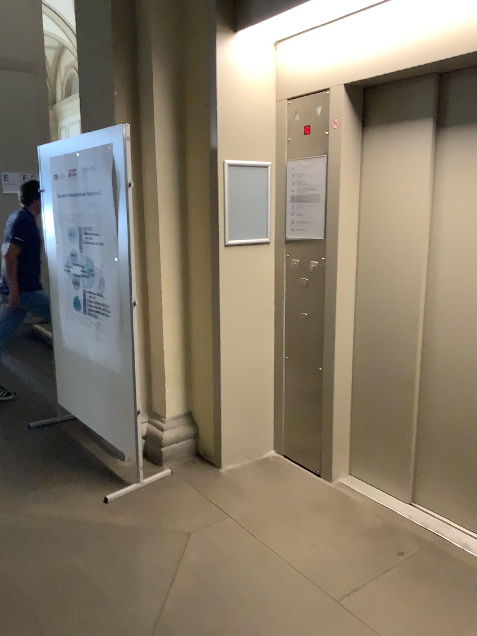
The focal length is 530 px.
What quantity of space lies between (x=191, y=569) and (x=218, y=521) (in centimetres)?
37

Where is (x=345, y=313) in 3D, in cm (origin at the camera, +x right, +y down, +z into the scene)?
(57, -2, 284)

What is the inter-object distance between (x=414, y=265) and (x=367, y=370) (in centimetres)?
65

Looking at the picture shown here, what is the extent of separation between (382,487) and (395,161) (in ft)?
5.61

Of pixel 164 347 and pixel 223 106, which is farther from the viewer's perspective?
pixel 164 347

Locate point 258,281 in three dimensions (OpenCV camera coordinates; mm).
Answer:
(110, -206, 3088)

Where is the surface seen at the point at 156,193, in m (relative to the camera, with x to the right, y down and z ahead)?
(-0.48, -0.71, 3.11)

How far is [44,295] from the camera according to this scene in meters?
4.22

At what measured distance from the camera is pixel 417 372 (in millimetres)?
2617

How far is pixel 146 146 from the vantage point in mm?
3062

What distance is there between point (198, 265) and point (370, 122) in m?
1.21

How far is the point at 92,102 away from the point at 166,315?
138 cm

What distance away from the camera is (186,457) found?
3.28 meters

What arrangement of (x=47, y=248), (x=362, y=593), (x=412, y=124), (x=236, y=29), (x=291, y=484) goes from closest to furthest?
(x=362, y=593)
(x=412, y=124)
(x=236, y=29)
(x=291, y=484)
(x=47, y=248)

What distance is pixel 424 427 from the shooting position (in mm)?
2660

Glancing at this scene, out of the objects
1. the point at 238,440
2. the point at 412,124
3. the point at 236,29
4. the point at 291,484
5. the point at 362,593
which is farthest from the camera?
the point at 238,440

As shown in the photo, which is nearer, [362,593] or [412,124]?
[362,593]

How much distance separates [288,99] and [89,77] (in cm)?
125

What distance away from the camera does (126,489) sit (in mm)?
2895

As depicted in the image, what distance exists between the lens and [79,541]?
97.7 inches

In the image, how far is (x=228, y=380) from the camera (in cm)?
309

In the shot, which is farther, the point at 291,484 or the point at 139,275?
the point at 139,275

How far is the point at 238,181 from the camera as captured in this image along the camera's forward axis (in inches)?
116
